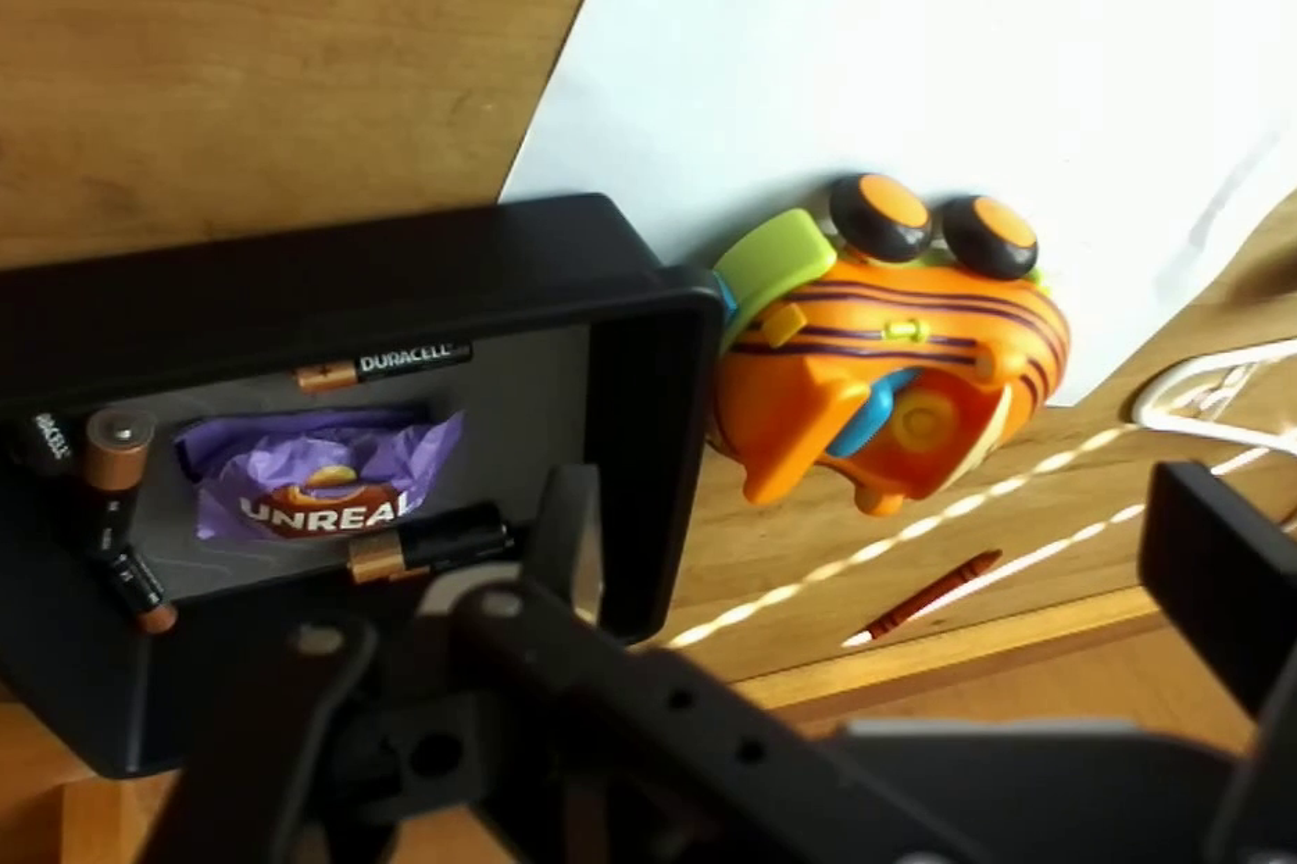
> To centre the orange toy car in the shot, which way should the camera pan, left or right?
(A) right
(B) left
(A)
> Seen by the camera, which item is not farther right, the orange toy car or the purple packet at pixel (320, 472)?
(A) the purple packet
(B) the orange toy car
(A)
> To get the purple packet at pixel (320, 472) out of the picture by the shortest sideways route, do I slide it right or left?
(A) right
(B) left
(B)
